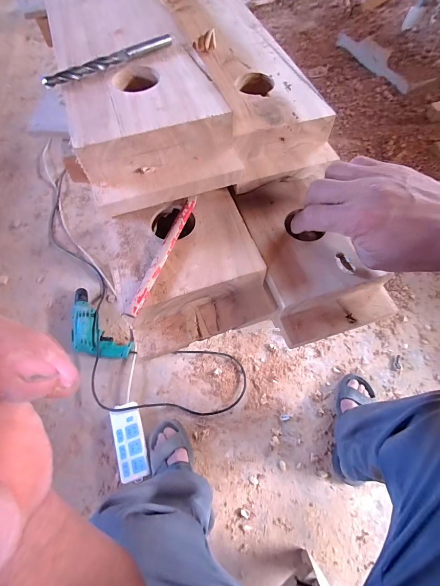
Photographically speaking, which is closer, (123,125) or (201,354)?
(123,125)

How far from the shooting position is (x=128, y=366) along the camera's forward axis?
89.6 cm

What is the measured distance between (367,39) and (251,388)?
1.86 metres

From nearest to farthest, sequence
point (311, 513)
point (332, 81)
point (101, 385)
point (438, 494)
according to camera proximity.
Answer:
point (438, 494), point (311, 513), point (101, 385), point (332, 81)

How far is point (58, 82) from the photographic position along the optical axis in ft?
0.86

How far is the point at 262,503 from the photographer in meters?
0.75

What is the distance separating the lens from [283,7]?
201.5cm

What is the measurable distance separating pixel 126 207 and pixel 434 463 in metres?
0.47

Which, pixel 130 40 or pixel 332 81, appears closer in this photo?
pixel 130 40

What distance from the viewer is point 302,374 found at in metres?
0.89

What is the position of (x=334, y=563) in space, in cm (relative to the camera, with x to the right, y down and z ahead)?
(27.2, 64.4, 68.5)

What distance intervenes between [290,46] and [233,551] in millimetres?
2558

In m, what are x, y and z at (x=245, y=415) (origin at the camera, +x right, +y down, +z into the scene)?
(0.074, 0.357, 0.839)

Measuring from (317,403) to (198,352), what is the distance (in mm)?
388

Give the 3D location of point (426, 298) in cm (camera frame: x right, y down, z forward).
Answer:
(71.1, 2.0, 99.0)

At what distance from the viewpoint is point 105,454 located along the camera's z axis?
0.80 metres

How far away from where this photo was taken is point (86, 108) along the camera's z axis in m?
0.25

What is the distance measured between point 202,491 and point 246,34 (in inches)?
33.08

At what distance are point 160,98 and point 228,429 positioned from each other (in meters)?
0.80

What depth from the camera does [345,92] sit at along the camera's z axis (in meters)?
1.56

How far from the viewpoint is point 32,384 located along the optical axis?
96mm

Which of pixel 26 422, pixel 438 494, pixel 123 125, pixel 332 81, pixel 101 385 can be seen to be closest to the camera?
pixel 26 422

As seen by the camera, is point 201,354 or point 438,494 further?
point 201,354
